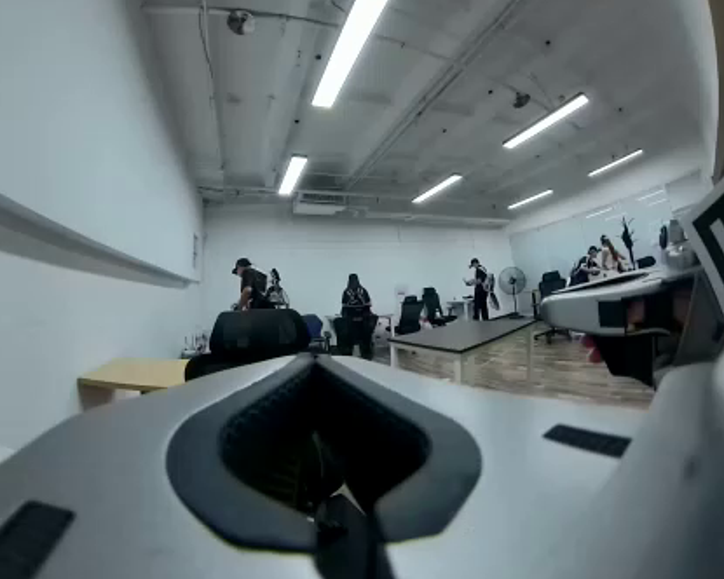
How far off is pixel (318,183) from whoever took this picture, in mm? Close to 4287 millimeters.
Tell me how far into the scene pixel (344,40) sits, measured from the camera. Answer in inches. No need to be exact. About 49 inches.
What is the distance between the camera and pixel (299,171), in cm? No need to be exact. Close to 297 centimeters.
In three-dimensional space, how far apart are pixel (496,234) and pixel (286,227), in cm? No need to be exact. It's about 528 centimeters.
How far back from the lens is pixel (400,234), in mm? It's roughly 5572 millimeters from the lens.
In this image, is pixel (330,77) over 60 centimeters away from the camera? Yes
